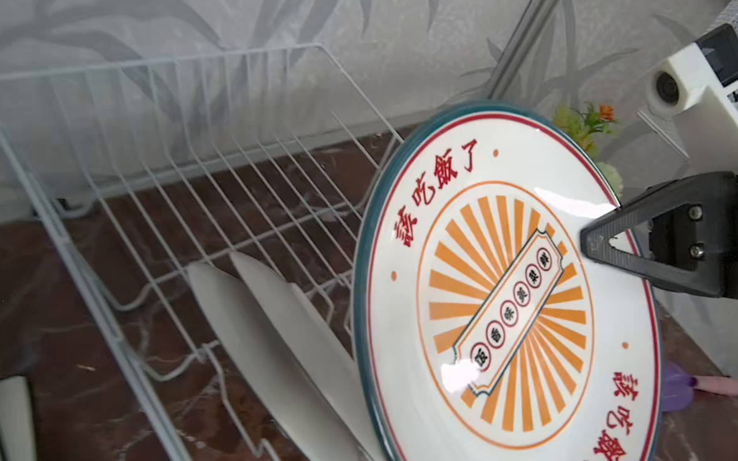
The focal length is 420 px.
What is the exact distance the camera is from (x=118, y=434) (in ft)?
1.172

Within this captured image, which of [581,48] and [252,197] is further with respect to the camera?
[581,48]

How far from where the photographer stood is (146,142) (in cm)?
51.2

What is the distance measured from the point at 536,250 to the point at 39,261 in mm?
440

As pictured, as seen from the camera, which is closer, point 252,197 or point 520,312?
point 520,312

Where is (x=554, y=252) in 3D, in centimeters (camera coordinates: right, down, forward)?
(10.5, 1.2, 22.3)

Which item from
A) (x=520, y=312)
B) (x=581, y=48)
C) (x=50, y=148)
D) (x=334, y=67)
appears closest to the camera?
(x=520, y=312)

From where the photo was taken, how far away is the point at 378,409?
0.139 meters

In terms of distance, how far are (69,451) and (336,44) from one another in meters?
0.485

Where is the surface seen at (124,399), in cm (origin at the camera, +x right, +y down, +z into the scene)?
(-19.9, 13.3, 37.4)

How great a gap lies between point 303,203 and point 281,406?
0.345 meters

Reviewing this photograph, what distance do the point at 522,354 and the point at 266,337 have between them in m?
0.141

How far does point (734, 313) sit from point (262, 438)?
0.751m

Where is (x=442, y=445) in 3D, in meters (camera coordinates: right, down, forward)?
(0.030, 0.081, 0.161)

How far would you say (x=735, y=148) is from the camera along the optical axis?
221 mm

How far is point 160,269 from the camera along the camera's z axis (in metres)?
0.450

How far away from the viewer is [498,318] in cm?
19.4

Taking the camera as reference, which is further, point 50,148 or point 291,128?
point 291,128

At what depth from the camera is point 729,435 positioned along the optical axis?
1.697 feet

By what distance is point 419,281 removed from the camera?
17.6 centimetres

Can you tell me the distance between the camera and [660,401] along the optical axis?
8.24 inches

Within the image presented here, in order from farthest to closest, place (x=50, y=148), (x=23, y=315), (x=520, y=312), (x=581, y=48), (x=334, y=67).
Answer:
(x=581, y=48) > (x=334, y=67) > (x=50, y=148) > (x=23, y=315) > (x=520, y=312)

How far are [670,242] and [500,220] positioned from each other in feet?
0.400
